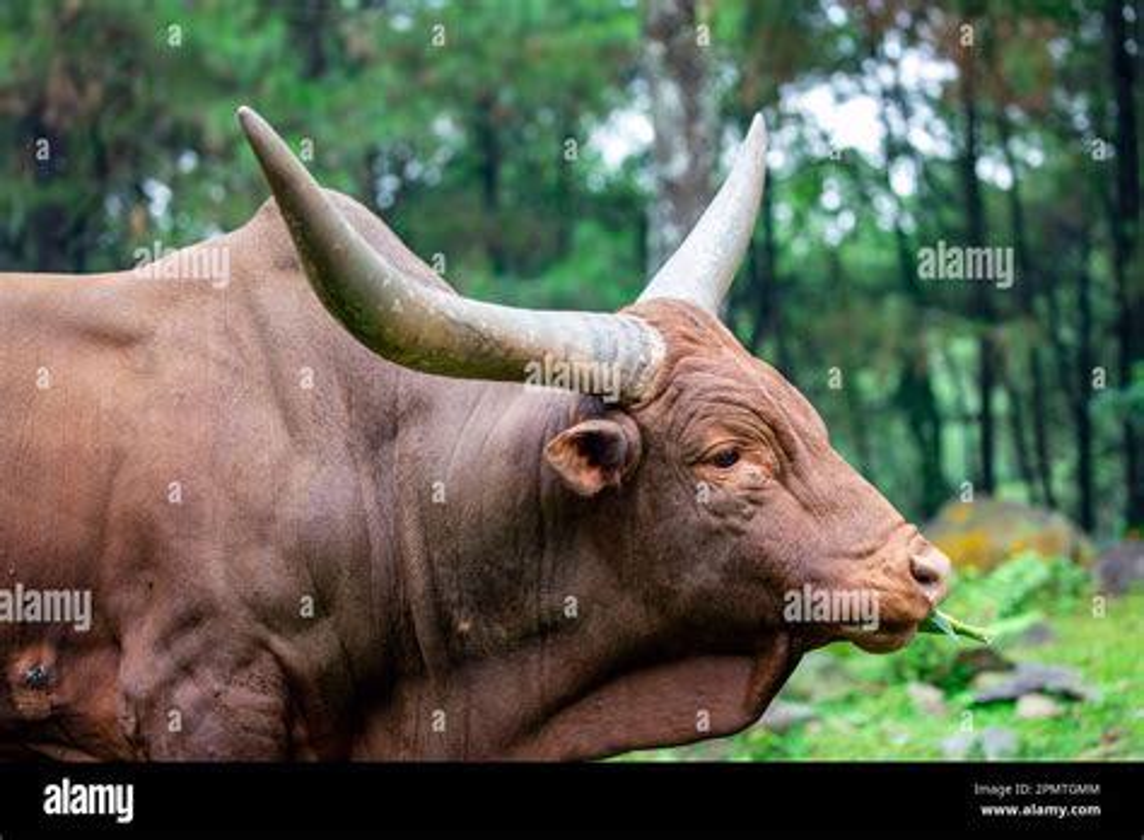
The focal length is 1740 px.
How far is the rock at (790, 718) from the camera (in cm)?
952.3
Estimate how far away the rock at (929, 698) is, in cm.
968.4
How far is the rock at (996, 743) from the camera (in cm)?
804.7
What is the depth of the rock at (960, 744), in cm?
825.0
